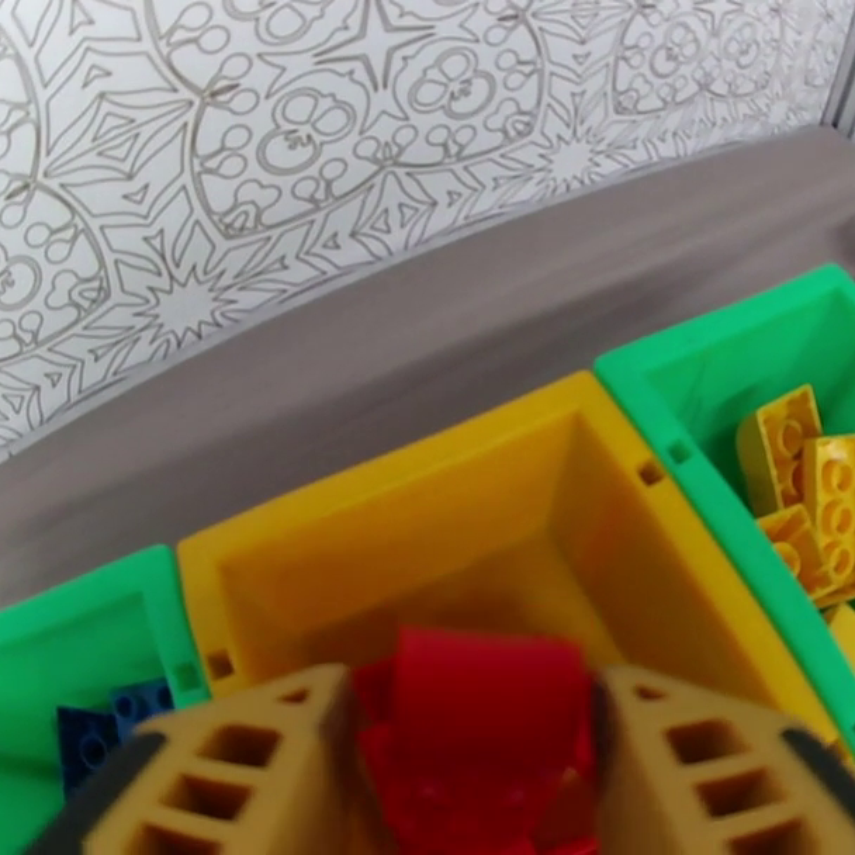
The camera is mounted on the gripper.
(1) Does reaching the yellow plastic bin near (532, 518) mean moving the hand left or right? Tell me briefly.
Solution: Confirmed: right.
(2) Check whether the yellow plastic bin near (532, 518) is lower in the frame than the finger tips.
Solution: No.
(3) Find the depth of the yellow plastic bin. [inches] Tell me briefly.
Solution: Depth: 7.7 inches.
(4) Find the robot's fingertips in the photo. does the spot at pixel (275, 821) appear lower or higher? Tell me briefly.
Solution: The spot at pixel (275, 821) is lower in the photo.
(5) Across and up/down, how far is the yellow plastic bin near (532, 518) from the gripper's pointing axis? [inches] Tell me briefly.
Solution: You'd move 0.9 inches to the right and 1.5 inches down.
